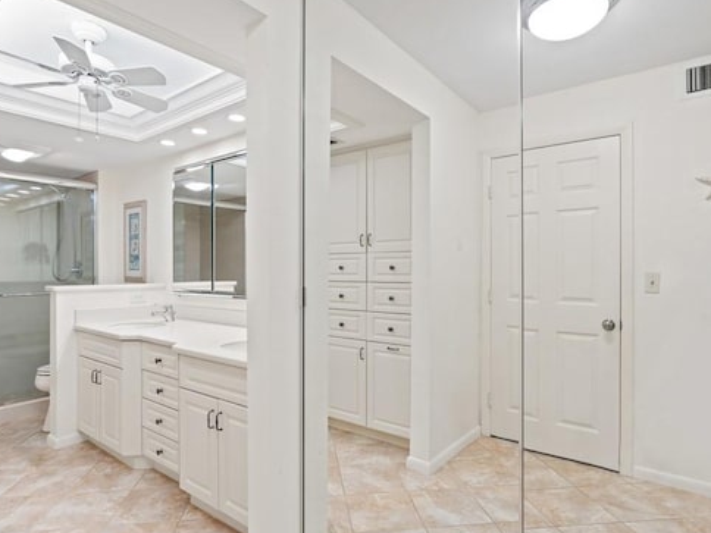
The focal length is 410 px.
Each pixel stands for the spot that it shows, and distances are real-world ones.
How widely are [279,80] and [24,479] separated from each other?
8.75 ft

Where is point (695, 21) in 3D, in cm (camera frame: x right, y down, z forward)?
(116, -84, 141)

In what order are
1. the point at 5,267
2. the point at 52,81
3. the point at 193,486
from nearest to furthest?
the point at 193,486 → the point at 52,81 → the point at 5,267

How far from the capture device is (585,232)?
1.61 m

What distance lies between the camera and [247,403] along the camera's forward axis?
5.40 feet

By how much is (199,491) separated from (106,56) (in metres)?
2.45

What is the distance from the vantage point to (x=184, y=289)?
11.0 feet

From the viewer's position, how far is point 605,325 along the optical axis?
5.29ft

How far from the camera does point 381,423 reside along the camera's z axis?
1776mm

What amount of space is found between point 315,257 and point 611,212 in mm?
1161

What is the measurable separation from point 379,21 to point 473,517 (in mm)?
2033

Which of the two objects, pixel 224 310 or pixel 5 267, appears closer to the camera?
pixel 224 310

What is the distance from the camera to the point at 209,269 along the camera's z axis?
3.11m

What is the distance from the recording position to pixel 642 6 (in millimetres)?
1445

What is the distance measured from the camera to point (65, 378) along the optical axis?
9.44 feet

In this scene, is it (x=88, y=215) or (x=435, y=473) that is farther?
(x=88, y=215)

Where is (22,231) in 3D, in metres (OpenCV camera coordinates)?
(-3.08, -0.32, 3.78)

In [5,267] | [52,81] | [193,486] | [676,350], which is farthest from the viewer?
[5,267]

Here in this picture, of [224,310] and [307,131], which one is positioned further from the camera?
[224,310]

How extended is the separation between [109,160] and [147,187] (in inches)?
17.5

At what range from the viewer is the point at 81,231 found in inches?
158

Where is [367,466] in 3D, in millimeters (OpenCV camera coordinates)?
(54, 865, 1764)

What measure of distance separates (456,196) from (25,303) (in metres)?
4.11
